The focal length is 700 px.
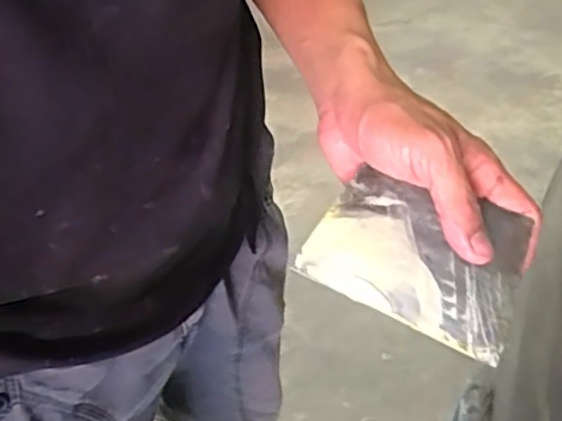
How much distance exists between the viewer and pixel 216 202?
0.468 meters

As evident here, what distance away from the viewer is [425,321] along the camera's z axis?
0.391m

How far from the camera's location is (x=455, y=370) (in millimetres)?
1456

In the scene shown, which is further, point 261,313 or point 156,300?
point 261,313

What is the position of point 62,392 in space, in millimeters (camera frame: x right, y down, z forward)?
(-175, 147, 550)

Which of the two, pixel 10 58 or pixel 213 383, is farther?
pixel 213 383

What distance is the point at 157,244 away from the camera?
0.431 metres

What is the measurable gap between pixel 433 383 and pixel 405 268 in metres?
1.119

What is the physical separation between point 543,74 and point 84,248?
6.097 ft

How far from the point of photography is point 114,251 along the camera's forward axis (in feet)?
1.334

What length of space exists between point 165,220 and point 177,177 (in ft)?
0.099

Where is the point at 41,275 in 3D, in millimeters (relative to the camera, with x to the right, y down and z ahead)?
(-132, 36, 377)

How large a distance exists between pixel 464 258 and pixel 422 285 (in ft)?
0.090

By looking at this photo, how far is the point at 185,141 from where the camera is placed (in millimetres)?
401

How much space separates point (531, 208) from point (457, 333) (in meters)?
0.083

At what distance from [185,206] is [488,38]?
1.997 meters

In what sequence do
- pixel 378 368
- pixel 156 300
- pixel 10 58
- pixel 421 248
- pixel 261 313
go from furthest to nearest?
1. pixel 378 368
2. pixel 261 313
3. pixel 156 300
4. pixel 421 248
5. pixel 10 58

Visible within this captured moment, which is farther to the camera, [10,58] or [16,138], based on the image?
[16,138]

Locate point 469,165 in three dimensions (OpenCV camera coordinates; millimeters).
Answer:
(107, -26, 400)

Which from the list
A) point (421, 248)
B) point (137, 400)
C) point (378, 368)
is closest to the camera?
point (421, 248)

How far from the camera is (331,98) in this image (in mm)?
429

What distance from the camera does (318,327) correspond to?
1495mm

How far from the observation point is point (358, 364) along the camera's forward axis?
4.736 ft
